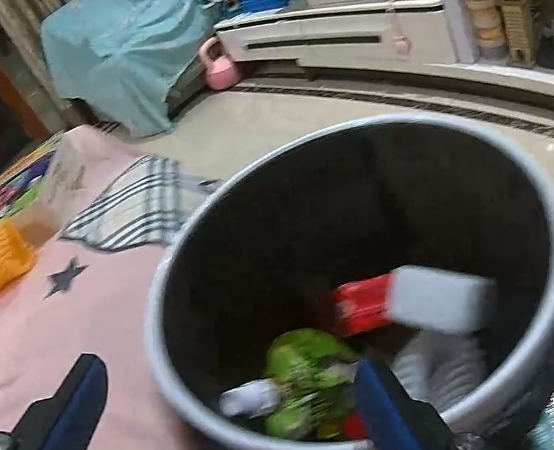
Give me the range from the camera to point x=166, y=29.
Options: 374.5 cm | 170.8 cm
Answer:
170.8 cm
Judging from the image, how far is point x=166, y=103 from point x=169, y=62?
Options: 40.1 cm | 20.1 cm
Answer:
20.1 cm
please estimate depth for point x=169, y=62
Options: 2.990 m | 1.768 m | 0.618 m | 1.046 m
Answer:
1.768 m
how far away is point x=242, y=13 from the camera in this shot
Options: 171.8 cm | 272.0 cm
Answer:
171.8 cm
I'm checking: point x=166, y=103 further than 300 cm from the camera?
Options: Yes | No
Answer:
No
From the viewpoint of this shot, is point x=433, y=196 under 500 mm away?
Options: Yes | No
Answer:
Yes
